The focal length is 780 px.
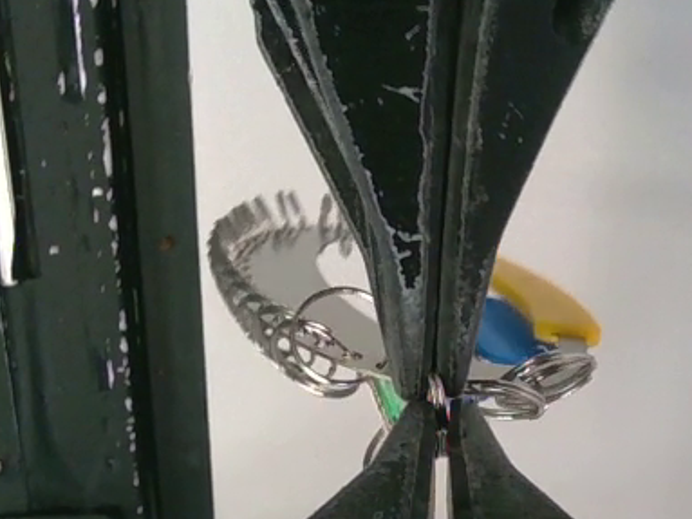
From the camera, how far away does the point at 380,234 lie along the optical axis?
121 mm

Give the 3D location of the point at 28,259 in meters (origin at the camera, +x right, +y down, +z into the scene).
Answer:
(-0.161, 0.001, 0.423)

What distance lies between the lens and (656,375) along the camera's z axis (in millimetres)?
445

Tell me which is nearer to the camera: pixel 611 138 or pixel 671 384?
pixel 611 138

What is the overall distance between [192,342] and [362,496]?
1.178 feet

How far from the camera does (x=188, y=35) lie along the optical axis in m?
0.402

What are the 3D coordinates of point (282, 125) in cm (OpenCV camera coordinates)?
(-3.0, -6.7, 41.0)

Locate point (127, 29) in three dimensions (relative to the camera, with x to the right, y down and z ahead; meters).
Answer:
(-0.104, -0.110, 0.404)

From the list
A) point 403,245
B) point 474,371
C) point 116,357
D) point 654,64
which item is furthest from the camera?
point 116,357

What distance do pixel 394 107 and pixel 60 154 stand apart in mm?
339

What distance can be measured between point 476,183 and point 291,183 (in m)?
0.309

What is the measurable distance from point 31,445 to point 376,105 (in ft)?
1.326

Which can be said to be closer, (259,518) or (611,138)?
(611,138)

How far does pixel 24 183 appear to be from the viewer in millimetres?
417

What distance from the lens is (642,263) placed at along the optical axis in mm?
428

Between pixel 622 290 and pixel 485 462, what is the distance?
1.162ft

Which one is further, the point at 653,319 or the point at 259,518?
the point at 259,518

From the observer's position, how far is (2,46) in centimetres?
40.2

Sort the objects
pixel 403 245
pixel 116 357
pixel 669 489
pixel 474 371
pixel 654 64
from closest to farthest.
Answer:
pixel 403 245
pixel 474 371
pixel 654 64
pixel 116 357
pixel 669 489

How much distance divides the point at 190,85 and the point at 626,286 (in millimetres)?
258

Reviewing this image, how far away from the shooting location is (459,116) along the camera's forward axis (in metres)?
0.109

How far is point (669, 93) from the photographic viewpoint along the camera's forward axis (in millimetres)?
405

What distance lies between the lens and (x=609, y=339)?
0.439 meters
